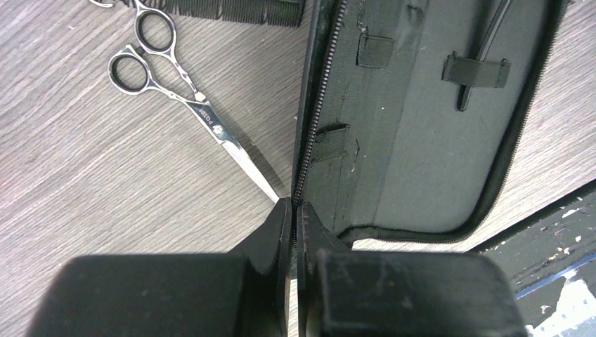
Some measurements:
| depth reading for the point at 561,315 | 27.9 centimeters |
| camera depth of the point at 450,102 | 20.3 centimeters |
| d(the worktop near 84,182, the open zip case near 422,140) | 23.7 centimeters |
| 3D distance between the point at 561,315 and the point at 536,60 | 23.8 centimeters |
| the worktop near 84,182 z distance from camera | 21.0 centimeters |
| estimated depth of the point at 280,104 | 20.4 centimeters |
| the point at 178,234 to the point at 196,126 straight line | 8.5 centimeters |
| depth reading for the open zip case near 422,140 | 21.1 centimeters |
